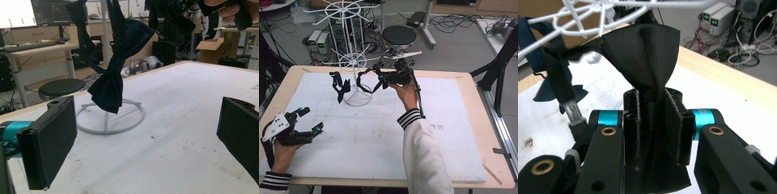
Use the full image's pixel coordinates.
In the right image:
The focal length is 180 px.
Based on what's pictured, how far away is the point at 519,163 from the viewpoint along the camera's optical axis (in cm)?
29.3

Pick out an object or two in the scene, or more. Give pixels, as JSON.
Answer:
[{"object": "navy bow tie", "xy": [544, 91]}, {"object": "black bow tie", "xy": [643, 52]}]

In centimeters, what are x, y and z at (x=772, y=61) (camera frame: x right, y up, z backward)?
(83.7, 24.3, -124.7)

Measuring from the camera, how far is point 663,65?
90mm

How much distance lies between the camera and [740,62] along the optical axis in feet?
4.180

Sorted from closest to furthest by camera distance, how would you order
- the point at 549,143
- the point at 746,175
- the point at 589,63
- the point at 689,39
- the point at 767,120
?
the point at 746,175 → the point at 767,120 → the point at 549,143 → the point at 589,63 → the point at 689,39

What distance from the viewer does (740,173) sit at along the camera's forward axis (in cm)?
5.0

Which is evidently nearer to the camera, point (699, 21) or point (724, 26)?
point (724, 26)

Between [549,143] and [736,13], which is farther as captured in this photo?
[736,13]

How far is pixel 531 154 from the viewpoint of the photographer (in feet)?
0.989

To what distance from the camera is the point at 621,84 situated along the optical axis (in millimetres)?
383

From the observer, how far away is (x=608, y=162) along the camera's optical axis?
0.163ft

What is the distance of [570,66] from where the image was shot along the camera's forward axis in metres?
0.462

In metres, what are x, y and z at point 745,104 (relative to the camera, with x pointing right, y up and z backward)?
(0.161, -0.013, -0.302)

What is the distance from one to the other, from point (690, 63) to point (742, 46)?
1.152 metres

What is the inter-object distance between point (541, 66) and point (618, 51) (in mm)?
143

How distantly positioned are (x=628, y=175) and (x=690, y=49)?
1548 millimetres

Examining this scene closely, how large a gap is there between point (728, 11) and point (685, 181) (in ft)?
5.415
